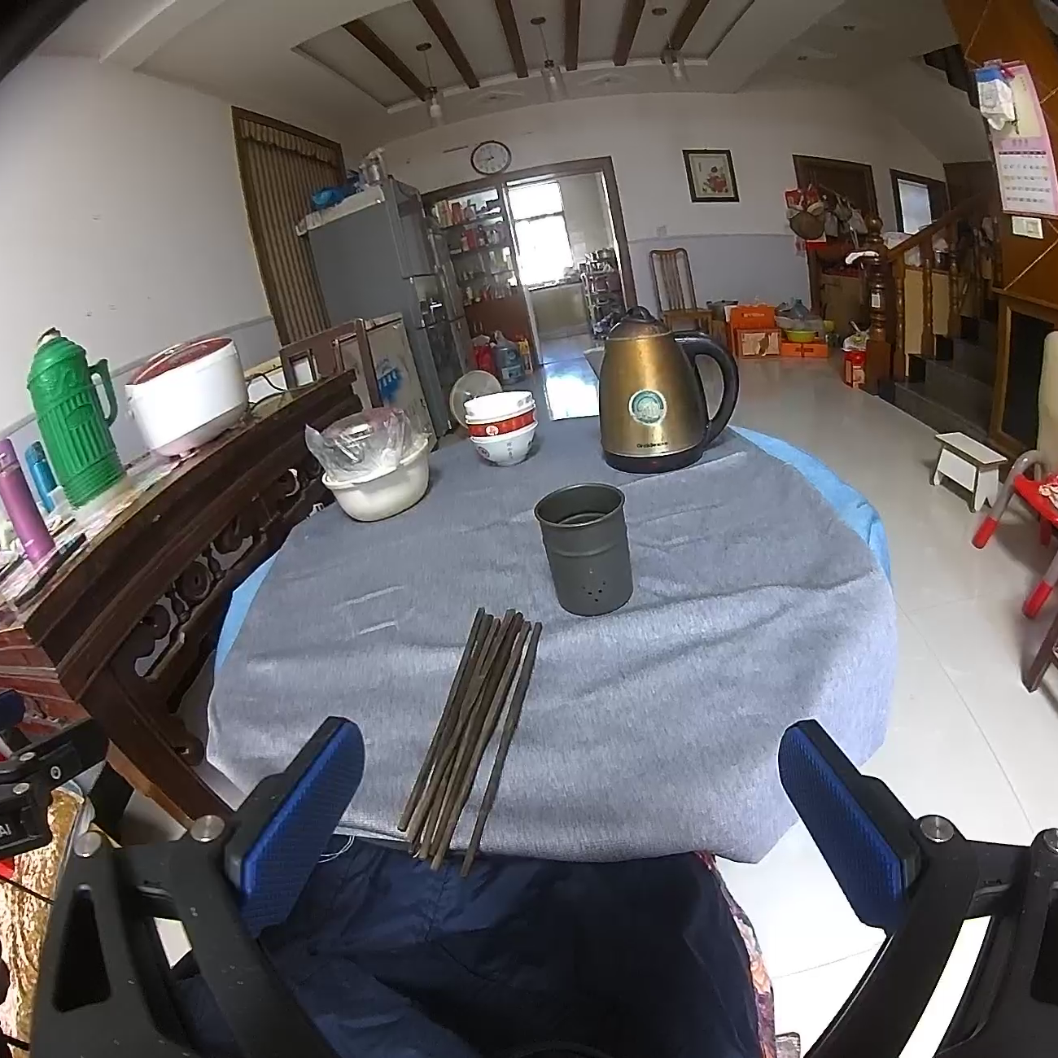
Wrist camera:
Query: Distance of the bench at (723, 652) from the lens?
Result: 39.7 cm.
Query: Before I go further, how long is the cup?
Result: 12.7 cm.
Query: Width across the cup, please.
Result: 7.4 cm.
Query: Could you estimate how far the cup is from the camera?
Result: 42.8 cm.
